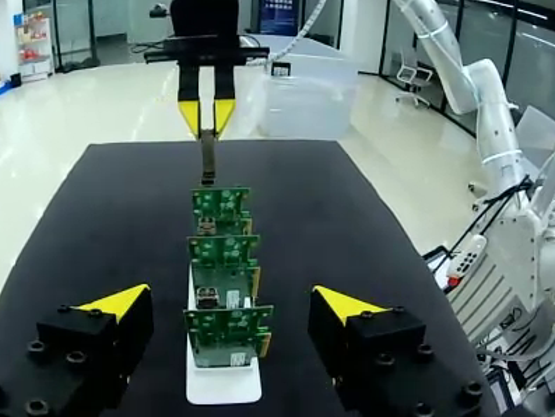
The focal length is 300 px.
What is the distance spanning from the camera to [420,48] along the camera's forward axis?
13.853ft

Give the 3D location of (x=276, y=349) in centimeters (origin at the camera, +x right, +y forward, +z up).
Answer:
(0.2, 32.8, -17.0)

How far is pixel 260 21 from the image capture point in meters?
4.133

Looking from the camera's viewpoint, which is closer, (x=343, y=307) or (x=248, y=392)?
(x=343, y=307)

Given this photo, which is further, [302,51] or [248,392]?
[302,51]

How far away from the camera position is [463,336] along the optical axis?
347 millimetres

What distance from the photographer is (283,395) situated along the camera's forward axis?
0.922 ft

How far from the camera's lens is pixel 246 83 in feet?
8.629

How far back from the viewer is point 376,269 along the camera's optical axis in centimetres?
45.1

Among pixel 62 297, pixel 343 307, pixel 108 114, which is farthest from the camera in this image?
pixel 108 114

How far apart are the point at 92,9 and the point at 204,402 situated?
20.058 ft

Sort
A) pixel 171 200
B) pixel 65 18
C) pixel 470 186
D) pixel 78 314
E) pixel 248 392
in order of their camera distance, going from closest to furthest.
pixel 78 314, pixel 248 392, pixel 171 200, pixel 470 186, pixel 65 18

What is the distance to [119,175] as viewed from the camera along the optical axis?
0.566 m

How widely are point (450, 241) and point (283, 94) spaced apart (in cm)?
170.8

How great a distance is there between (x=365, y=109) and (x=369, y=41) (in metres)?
2.225

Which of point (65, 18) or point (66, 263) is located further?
point (65, 18)

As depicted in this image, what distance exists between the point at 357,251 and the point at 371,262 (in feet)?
0.104

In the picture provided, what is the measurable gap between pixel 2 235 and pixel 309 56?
8.674 feet

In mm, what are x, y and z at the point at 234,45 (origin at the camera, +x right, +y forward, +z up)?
(-43, 281, 176)

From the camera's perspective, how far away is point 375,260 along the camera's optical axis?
465 mm

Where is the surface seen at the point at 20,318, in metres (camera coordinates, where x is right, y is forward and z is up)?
(-0.342, 0.267, -0.165)

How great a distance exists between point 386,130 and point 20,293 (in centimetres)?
343.5

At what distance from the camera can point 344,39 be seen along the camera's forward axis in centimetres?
483.3
